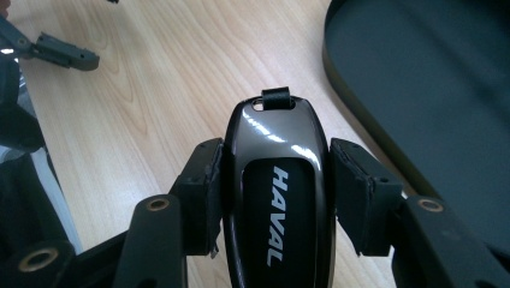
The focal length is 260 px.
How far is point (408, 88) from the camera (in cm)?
21.7
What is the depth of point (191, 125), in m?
0.243
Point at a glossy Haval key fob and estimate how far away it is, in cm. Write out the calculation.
Location: (278, 219)
Opposite edges: (224, 189), (325, 186)
Span in pixels = sqrt((325 - 224)^2 + (189 - 186)^2) = 101 px
Physical span ≈ 3.5 cm
Distance from the camera = focal length * physical span / span in pixels = 260 * 3.5 / 101 = 9.0 cm
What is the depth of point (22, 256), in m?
0.054
